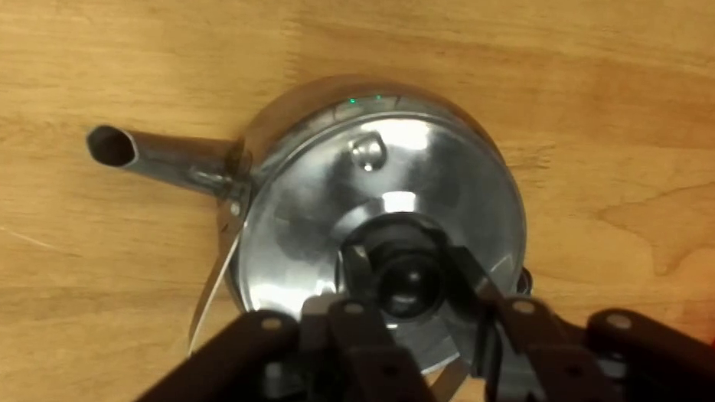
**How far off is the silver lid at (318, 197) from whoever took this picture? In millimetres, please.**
169 millimetres

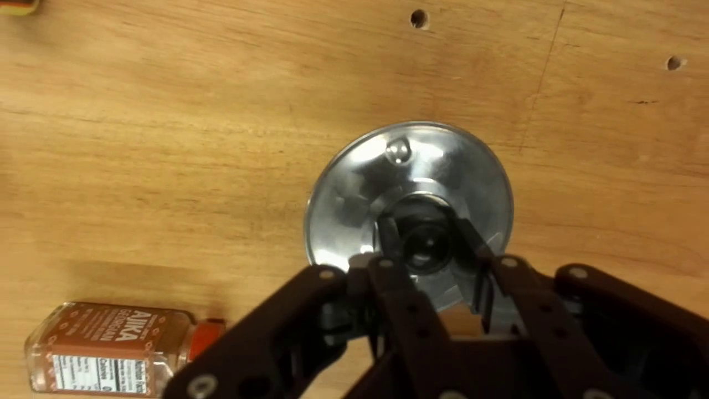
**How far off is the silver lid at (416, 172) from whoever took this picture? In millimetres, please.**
170 millimetres

